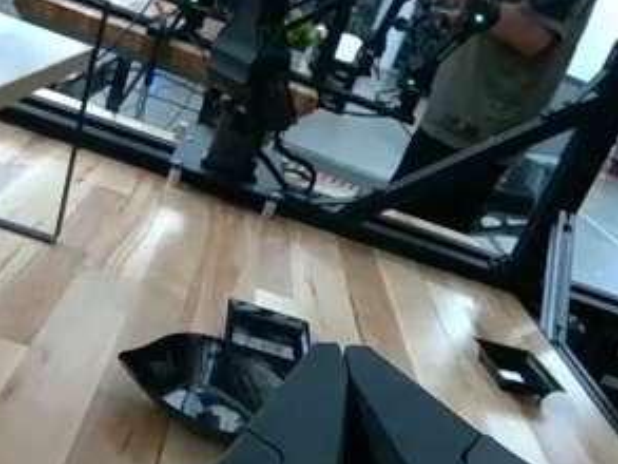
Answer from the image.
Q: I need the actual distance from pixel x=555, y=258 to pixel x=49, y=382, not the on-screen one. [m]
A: ~0.651 meters
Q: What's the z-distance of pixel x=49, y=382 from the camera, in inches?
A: ~14.6 inches
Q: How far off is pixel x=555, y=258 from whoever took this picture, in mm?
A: ~843 millimeters
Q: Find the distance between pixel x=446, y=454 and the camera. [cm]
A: ~6.9 centimeters
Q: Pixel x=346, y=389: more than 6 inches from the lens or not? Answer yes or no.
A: no
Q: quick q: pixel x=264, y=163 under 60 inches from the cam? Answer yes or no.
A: yes
